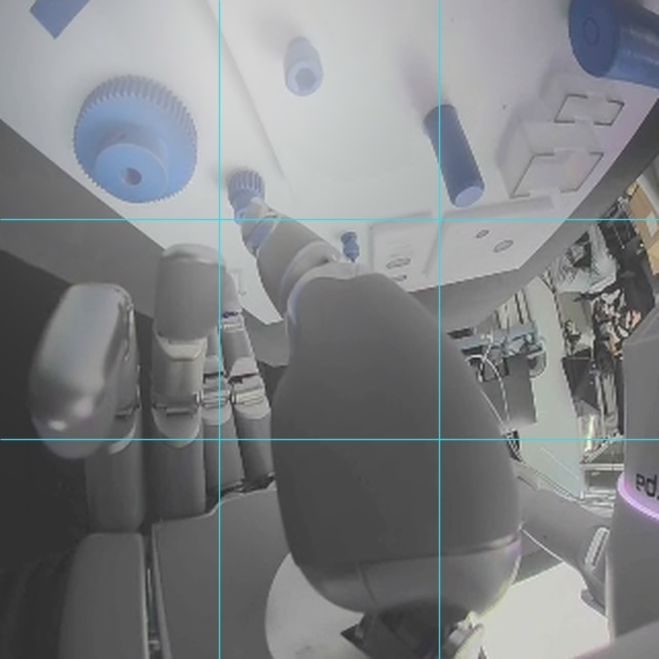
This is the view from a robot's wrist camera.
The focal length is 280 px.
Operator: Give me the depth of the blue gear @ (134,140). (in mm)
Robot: 85 millimeters
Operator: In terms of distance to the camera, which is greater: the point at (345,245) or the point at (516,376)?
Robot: The point at (516,376)
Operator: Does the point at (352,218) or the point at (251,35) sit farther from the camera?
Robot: The point at (352,218)
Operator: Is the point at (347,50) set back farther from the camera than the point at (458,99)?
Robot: No
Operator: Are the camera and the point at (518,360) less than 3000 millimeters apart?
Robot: Yes
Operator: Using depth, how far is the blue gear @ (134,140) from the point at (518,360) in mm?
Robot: 1903 millimeters
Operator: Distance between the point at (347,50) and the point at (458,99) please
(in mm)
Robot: 59 millimeters
